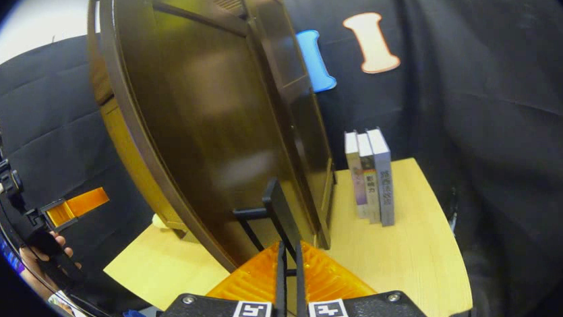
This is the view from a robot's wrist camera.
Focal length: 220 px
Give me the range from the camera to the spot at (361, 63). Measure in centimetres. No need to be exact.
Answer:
Maybe 78cm.
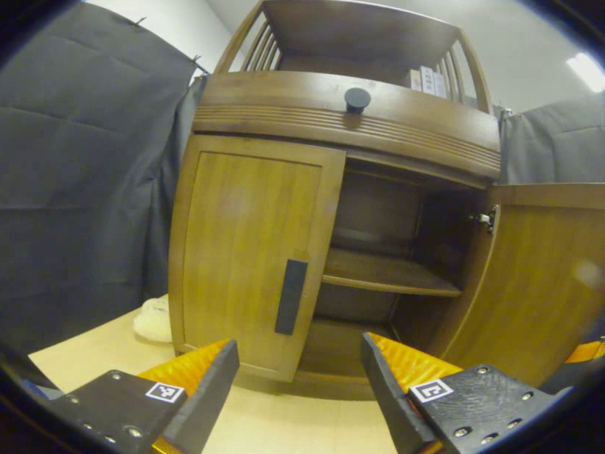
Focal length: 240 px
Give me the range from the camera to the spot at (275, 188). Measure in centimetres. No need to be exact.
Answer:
Maybe 35cm.
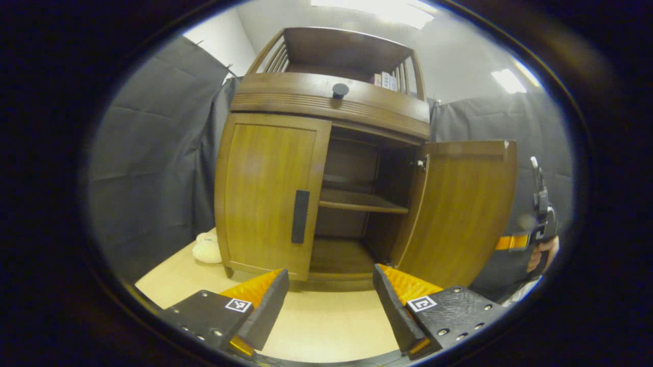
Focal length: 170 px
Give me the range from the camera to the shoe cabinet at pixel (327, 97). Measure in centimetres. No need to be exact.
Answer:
Maybe 34cm.
